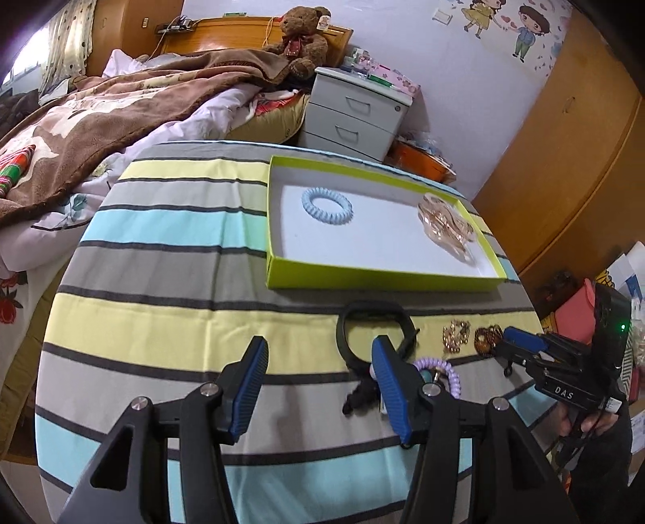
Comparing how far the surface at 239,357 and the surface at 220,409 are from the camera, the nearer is the surface at 220,409.
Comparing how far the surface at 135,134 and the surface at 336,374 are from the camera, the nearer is the surface at 336,374.
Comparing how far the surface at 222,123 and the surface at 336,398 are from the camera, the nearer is the surface at 336,398.
